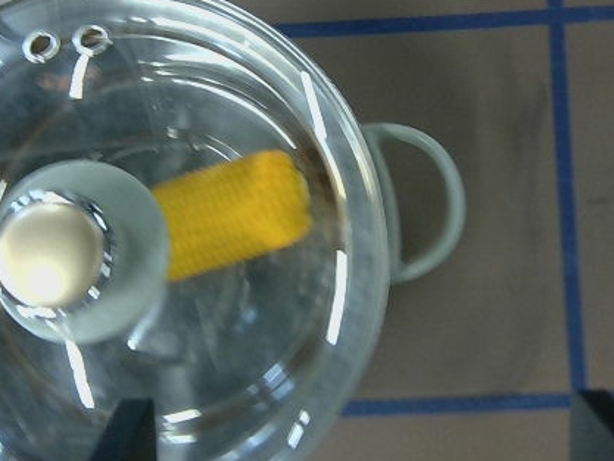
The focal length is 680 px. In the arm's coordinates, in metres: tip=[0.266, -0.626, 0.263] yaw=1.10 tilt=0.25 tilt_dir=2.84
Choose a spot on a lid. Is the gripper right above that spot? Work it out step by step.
Lid: at (150, 80)
Going straight down, the gripper lands at: (350, 342)
Gap right in the picture ≈ -0.101 m
Gap up in the picture ≈ 0.129 m
Picture right, in the arm's axes = (cos(yaw), sin(yaw)) = (cos(1.10), sin(1.10)) = (0.454, 0.891)
Picture up, in the arm's axes = (-sin(yaw), cos(yaw)) = (-0.891, 0.454)
Move = gap right × picture right + gap up × picture up = -0.101 × (0.454, 0.891) + 0.129 × (-0.891, 0.454) = (-0.161, -0.031) m
New position = tip + move = (0.266, -0.626) + (-0.161, -0.031) = (0.105, -0.657) m
Length of the move = √((-0.161)² + (-0.031)²) = 0.164 m
Lined up (within 0.02 m)? 0.164 ≥ 0.02, so no
